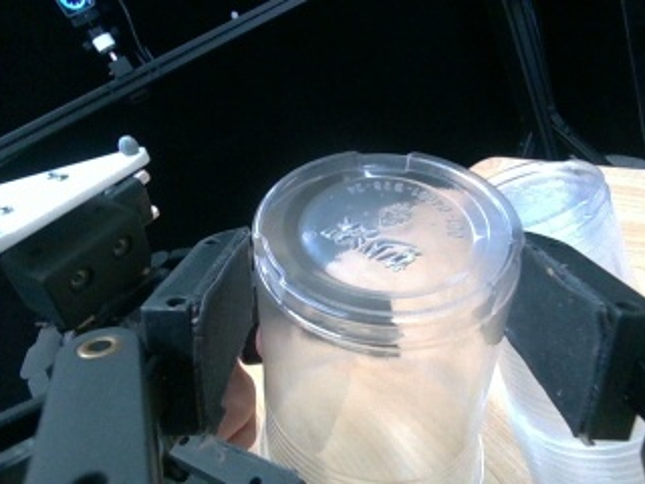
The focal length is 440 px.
which one is more distant the surface at (x=633, y=396) or the surface at (x=408, y=89) surface at (x=408, y=89)
What depth does the camera see the cup seen at (x=388, y=303) at, in metres? Digits only. 0.076
what is distance between the surface at (x=615, y=226) and the cup seen at (x=388, y=303)
In metres, please. Digits only. 0.115
Give me the range from the camera to the surface at (x=271, y=251). In metres, please. Digits only. 0.104
How far does the surface at (x=615, y=226) lie from the point of view of this shot, in metres? Digits only. 0.146
Tell which is farther away: the surface at (x=565, y=69) or the surface at (x=285, y=105). surface at (x=565, y=69)
Estimate the camera's range to the surface at (x=111, y=323). In metres, please. Digits only. 0.170
